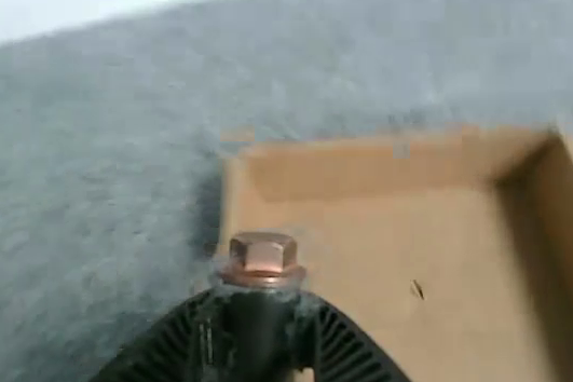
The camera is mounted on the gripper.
What would you say the width of the sleeved bolt is? I need it in cm.
Answer:
1.7 centimeters.
